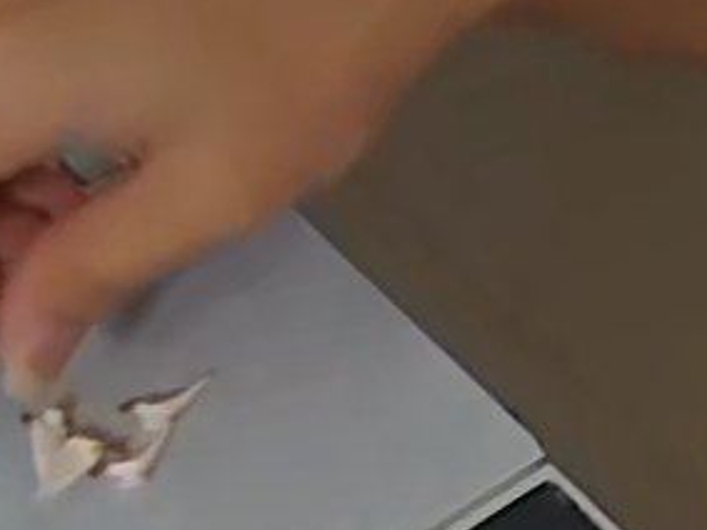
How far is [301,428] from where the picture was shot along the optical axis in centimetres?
29.1

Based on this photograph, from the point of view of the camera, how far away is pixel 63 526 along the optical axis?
11.01 inches

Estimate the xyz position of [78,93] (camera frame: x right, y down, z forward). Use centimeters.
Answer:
(-4.2, -2.6, 23.0)

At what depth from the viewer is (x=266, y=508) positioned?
0.907ft

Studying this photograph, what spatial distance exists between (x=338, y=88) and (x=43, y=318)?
0.068 meters

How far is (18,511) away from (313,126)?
0.323ft

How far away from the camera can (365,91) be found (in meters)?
0.246

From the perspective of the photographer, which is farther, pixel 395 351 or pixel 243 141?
pixel 395 351

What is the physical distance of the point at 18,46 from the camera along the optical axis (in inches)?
8.88

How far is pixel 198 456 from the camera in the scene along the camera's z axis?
11.29 inches

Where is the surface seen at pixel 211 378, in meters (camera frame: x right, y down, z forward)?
(-0.029, 0.024, 0.300)

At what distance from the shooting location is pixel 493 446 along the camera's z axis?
0.923 feet

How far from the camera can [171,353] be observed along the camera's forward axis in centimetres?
30.4

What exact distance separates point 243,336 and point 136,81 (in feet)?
0.294

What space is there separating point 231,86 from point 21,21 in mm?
32

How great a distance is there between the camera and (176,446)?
11.33 inches

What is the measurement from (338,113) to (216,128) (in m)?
0.021

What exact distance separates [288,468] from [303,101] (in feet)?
0.261

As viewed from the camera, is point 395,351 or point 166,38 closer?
point 166,38

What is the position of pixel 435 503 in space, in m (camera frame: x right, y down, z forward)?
(0.016, 0.046, 0.274)
